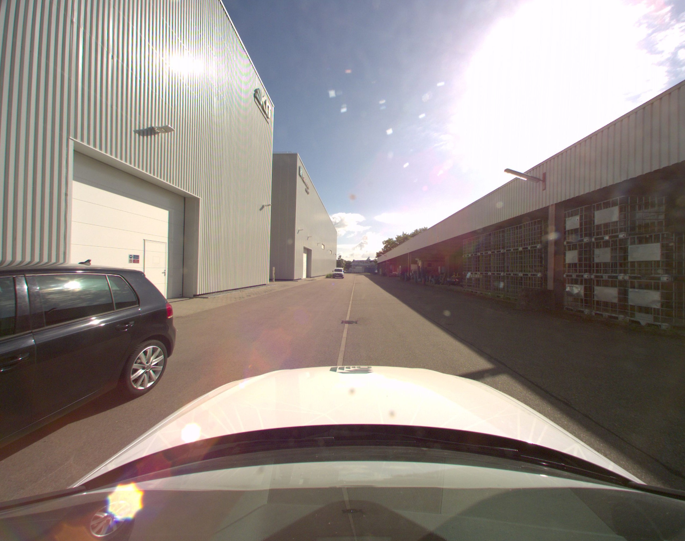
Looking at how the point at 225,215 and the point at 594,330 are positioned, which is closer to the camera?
the point at 594,330

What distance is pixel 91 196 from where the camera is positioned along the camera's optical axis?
290 inches

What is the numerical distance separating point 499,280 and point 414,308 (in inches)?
282

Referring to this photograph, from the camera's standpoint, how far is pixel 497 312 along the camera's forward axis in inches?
348

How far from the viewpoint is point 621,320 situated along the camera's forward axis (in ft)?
22.6

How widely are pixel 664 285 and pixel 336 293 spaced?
1309 centimetres

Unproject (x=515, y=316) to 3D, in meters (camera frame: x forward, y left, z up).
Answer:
(8.01, -5.27, -1.46)

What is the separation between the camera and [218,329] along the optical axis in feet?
19.1

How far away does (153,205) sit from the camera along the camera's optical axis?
9.64 metres

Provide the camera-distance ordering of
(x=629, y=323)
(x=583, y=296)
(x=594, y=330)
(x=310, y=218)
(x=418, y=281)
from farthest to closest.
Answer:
(x=310, y=218) → (x=418, y=281) → (x=583, y=296) → (x=629, y=323) → (x=594, y=330)

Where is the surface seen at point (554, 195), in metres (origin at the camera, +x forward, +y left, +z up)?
(9.49, -7.66, 2.70)

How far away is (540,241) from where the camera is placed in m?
11.3

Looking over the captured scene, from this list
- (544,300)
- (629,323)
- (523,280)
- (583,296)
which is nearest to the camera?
(629,323)

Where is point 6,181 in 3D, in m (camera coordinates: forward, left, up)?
(5.13, 6.83, 1.72)

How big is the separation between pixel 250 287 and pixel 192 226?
5909 mm

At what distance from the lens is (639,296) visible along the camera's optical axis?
6586 mm

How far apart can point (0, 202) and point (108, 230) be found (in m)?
3.00

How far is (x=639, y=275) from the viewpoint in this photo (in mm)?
6602

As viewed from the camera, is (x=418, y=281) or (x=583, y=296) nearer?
(x=583, y=296)

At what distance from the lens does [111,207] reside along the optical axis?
7.99m

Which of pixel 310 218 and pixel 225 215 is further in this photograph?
pixel 310 218

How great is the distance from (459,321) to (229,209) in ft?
41.7

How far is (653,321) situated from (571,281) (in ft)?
15.1
